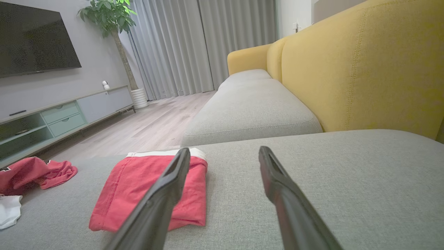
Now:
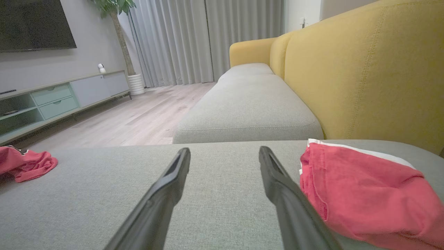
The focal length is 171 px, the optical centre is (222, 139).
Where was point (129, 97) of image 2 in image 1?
[133, 111]
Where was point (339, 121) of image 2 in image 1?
[335, 115]
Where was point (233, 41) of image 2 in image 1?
[230, 50]
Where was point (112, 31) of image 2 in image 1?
[114, 49]
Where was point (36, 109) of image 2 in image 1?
[45, 128]
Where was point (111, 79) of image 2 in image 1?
[115, 94]
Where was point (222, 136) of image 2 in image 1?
[226, 138]
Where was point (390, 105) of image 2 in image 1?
[380, 96]
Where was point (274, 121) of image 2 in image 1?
[275, 120]
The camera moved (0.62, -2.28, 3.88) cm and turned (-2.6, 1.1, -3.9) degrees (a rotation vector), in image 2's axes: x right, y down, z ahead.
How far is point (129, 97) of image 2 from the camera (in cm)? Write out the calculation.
Match in image 1: (133, 111)
Lens distortion: small
Corrected for the turn = (133, 111) rotated by (2.6, -1.1, 3.9) degrees = (130, 96)
Shift in x = 130 - 129 = 1 px, too small to triangulate
Estimated depth ≈ 306.4 cm
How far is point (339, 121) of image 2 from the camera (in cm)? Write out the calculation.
Match in image 1: (335, 115)
Lens distortion: small
Corrected for the turn = (335, 115) rotated by (2.6, -1.1, 3.9) degrees = (333, 115)
Shift in x = 333 - 339 = -6 px, too small to triangulate
Estimated depth ≈ 52.4 cm
